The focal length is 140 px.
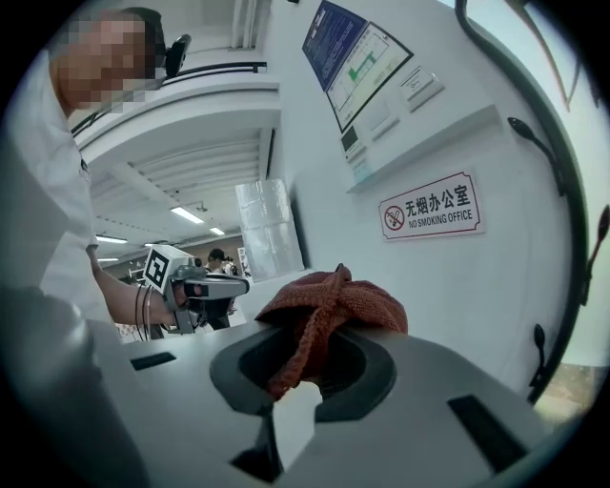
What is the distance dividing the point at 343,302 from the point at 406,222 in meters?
0.331

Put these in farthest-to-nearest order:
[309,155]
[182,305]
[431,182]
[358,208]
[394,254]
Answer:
[309,155]
[358,208]
[394,254]
[431,182]
[182,305]

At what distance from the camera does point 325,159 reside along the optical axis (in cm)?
59.5

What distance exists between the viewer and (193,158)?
153.7 cm

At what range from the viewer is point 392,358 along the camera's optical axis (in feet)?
0.153

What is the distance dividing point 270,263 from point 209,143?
5.759 ft

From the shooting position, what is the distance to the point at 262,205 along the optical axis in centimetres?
94.9

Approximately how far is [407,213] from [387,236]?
0.306 ft

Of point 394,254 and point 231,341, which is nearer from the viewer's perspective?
point 231,341

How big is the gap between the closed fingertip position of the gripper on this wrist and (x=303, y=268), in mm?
881

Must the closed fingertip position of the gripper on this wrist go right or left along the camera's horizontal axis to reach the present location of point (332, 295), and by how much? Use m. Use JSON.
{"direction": "right", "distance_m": 0.025}

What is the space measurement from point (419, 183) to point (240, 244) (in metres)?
6.165

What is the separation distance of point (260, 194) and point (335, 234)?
61.2cm

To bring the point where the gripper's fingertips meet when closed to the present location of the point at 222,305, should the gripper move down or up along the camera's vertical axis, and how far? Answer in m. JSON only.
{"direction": "down", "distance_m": 0.065}

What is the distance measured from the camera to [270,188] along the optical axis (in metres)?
0.970

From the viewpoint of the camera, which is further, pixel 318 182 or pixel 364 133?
pixel 318 182

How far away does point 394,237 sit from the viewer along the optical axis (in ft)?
1.170

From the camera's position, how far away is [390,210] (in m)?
0.352

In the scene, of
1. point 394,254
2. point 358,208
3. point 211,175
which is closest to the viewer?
point 394,254

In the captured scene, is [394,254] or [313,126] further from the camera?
[313,126]

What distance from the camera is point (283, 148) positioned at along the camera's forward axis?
1167mm

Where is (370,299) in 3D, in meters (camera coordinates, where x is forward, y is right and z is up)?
(0.085, 0.042, -0.036)

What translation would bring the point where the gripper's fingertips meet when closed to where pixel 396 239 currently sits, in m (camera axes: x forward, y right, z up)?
(0.245, 0.253, 0.063)

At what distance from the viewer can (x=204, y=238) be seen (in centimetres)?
516.1

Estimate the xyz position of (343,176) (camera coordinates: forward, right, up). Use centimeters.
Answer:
(44.1, 12.8, 21.9)

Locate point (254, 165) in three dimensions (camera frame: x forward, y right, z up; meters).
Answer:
(2.172, -0.841, 1.304)

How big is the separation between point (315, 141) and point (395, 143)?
0.520 m
